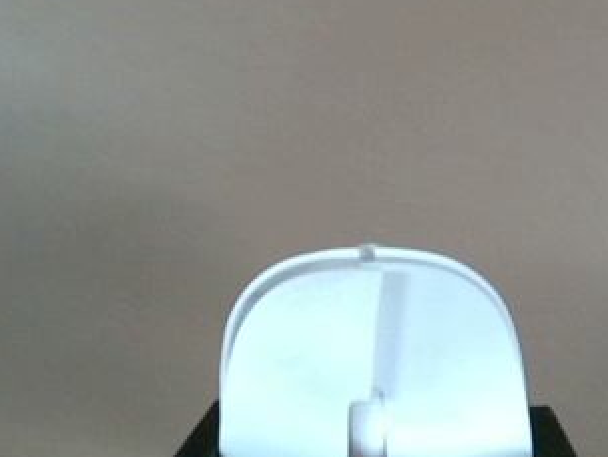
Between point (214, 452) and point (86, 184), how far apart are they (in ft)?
0.80

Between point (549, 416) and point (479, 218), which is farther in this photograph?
point (479, 218)

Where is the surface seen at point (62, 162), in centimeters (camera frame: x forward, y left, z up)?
(36.7, 10.6, 3.0)

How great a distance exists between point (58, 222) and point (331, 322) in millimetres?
256

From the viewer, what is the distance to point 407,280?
140mm

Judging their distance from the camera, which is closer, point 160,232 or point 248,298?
point 248,298

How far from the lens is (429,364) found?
13.9cm

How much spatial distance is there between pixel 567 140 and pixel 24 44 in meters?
0.25

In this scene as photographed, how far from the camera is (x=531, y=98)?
344 mm

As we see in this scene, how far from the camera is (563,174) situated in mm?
345

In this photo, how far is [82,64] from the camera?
363mm

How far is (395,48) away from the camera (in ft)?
1.14

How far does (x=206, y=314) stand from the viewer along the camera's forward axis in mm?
365

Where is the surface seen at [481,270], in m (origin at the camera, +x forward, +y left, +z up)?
(0.352, -0.082, -0.019)

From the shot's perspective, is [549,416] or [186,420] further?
[186,420]

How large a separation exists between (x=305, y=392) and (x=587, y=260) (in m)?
0.24

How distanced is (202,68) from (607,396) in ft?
0.79

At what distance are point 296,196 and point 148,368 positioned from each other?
10.2 cm

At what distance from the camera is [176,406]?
369mm

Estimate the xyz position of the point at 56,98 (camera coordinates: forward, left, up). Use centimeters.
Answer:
(36.5, 10.9, 5.9)

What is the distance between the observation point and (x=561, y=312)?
34.9 cm
